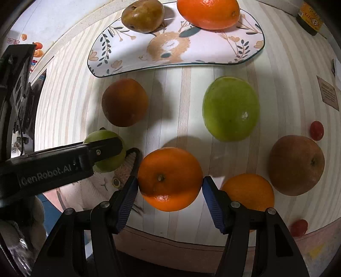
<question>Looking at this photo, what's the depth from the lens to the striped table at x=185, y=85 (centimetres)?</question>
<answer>14.5 cm.</answer>
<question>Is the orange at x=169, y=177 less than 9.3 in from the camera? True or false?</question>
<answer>True.</answer>
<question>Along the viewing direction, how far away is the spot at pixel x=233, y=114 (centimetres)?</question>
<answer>9.0 cm.</answer>
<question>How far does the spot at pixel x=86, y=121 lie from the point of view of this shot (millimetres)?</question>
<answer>190 mm.</answer>
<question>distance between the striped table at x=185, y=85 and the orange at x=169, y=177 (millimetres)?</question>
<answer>109 mm.</answer>
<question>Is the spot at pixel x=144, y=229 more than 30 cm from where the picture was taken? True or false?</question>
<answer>False.</answer>
